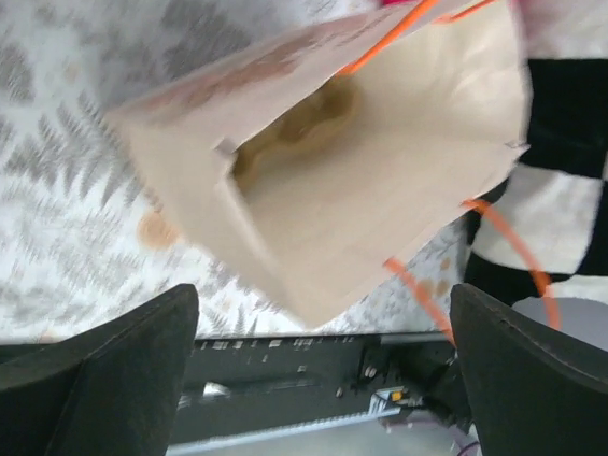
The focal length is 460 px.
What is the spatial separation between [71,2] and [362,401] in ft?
1.933

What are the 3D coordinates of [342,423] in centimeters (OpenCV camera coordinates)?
(5.6, 28.0, 66.1)

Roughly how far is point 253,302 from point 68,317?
7.47 inches

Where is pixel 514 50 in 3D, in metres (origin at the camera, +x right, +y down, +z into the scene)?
(0.141, -0.119, 0.298)

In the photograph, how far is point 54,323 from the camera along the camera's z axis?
438 mm

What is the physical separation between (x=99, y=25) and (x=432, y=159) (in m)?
0.305

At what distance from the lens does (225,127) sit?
0.725ft

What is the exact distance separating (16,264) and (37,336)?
70mm

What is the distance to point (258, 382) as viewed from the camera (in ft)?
1.873

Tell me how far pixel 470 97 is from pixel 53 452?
0.335 metres

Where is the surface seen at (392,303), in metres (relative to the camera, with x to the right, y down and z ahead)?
(0.128, 0.109, 0.663)

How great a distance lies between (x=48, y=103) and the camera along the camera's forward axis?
398 millimetres

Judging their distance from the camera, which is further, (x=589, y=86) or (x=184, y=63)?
(x=589, y=86)

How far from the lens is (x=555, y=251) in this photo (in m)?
0.606

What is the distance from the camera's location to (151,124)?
1.003 ft

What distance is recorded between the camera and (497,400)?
10.1cm

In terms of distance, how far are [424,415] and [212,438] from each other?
1.230 feet

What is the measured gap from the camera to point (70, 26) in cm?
39.4

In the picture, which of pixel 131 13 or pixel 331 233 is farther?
pixel 131 13

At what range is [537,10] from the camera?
0.578m

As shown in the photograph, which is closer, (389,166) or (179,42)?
(389,166)

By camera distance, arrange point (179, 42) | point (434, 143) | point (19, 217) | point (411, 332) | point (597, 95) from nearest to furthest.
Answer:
point (434, 143), point (19, 217), point (179, 42), point (597, 95), point (411, 332)

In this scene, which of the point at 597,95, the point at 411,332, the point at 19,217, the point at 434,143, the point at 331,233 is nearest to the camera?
the point at 331,233
